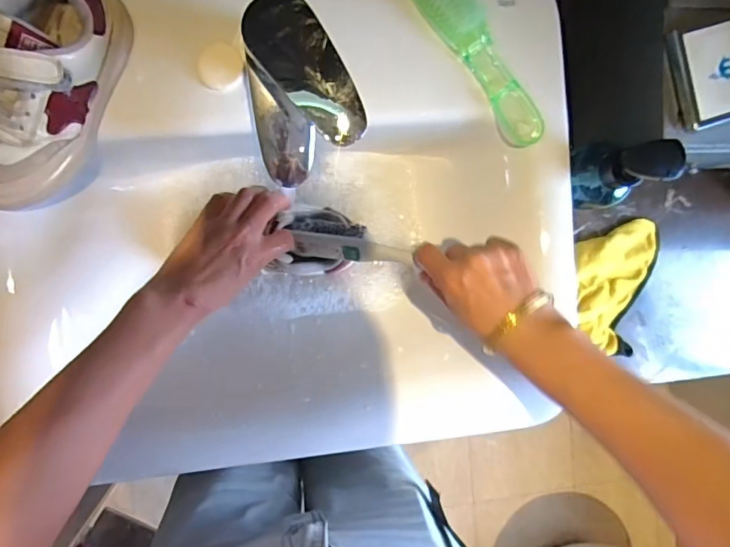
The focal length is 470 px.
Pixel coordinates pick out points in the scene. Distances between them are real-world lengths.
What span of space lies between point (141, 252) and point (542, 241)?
421 mm

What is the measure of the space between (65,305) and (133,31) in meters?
0.264

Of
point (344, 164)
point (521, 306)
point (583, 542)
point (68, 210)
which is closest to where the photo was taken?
point (521, 306)

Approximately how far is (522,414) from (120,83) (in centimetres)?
46.9

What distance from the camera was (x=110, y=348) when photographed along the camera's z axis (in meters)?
0.312

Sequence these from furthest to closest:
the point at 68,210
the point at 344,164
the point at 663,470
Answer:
the point at 344,164 → the point at 68,210 → the point at 663,470

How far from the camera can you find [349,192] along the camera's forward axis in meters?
0.532

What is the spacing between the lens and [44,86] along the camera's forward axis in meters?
0.317

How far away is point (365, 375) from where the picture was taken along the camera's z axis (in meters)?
0.473

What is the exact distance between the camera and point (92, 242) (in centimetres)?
45.4

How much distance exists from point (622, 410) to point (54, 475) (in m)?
0.353

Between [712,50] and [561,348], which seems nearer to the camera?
[561,348]

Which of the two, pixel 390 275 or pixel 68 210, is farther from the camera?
pixel 390 275

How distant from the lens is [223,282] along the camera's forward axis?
14.55 inches

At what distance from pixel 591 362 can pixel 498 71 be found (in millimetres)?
271

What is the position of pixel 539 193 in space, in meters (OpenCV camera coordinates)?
(0.170, -0.078, 0.487)

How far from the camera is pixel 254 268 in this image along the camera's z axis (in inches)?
15.00

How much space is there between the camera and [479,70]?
1.461 feet

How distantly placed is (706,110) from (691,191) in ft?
0.651

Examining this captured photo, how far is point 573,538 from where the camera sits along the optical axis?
1302 millimetres

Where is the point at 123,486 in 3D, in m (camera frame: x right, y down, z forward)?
(-0.625, 0.550, 1.148)

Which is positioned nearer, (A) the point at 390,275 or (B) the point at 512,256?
(B) the point at 512,256

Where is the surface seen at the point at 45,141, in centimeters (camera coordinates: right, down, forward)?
(-24.6, -10.2, 34.3)
